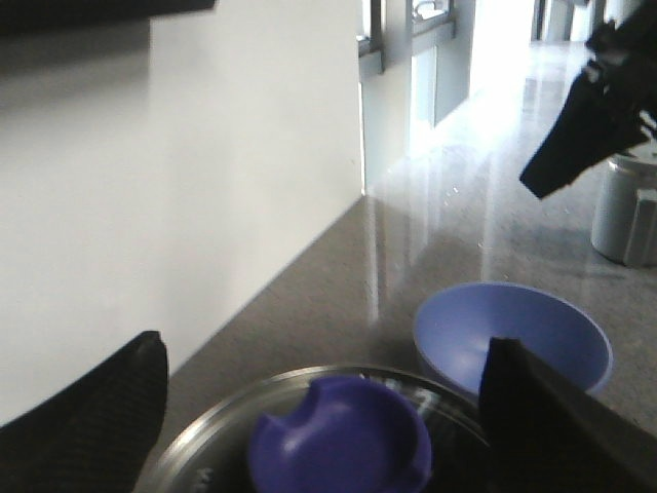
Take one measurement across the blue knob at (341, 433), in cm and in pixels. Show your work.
Actual span ~ 6.1 cm
Endpoints: (253, 433), (428, 433)
Apparent span = 428 - 253 = 175 px
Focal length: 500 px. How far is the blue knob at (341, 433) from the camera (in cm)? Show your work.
Depth = focal length * actual span / apparent span = 500 * 6.1 / 175 = 17.4 cm
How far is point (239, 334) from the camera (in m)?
0.523
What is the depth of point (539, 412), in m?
0.084
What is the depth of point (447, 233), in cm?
70.0
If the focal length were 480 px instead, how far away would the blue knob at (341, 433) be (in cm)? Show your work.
Depth = focal length * actual span / apparent span = 480 * 6.1 / 175 = 16.7 cm
